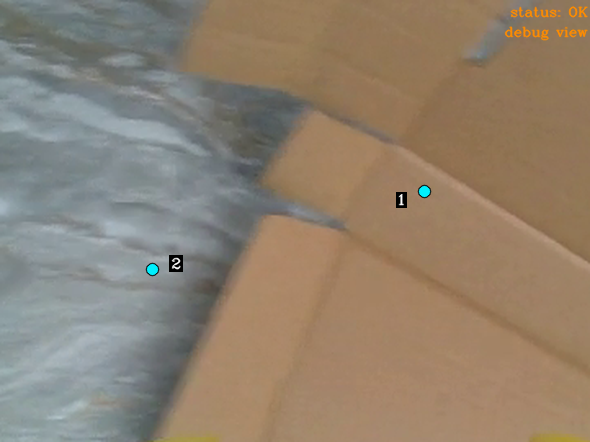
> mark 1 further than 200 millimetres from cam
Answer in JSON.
{"answer": true}
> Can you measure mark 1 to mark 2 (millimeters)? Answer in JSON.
{"answer_mm": 124}
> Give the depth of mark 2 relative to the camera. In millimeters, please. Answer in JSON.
{"answer_mm": 276}
